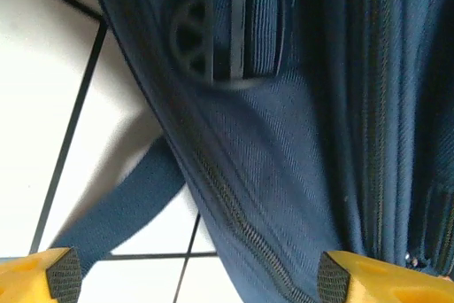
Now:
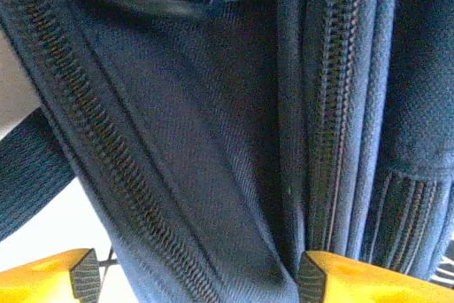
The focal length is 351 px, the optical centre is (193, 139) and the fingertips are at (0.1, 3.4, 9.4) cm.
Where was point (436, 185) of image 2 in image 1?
out of view
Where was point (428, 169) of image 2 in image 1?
out of view
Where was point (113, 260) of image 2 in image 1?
[193, 252]
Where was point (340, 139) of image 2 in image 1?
[380, 164]
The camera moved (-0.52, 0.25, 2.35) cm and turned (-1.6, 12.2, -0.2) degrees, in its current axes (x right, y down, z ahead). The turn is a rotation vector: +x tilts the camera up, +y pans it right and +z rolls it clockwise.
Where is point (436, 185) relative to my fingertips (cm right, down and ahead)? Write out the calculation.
Match in image 1: out of view, so can't triangulate
Estimated depth ≈ 9.2 cm
Right of the camera = (x - centre x) × depth / focal length = (436 - 193) × 9.2 / 351 = 6.4 cm
Down from the camera = (y - centre y) × depth / focal length = (185 - 139) × 9.2 / 351 = 1.2 cm
From the fingertips = (right, down, depth) - fingertips = (6.4, 1.2, 9.2) - (0.1, 3.4, 9.4) = (6.3, -2.2, -0.2) cm
Between the fingers? no
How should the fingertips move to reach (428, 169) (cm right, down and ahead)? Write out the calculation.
Match in image 1: out of view, so can't triangulate
Estimated depth ≈ 9.1 cm
Right of the camera = (x - centre x) × depth / focal length = (428 - 193) × 9.1 / 351 = 6.1 cm
Down from the camera = (y - centre y) × depth / focal length = (169 - 139) × 9.1 / 351 = 0.8 cm
From the fingertips = (right, down, depth) - fingertips = (6.1, 0.8, 9.1) - (0.1, 3.4, 9.4) = (6.0, -2.6, -0.3) cm
Between the fingers? no
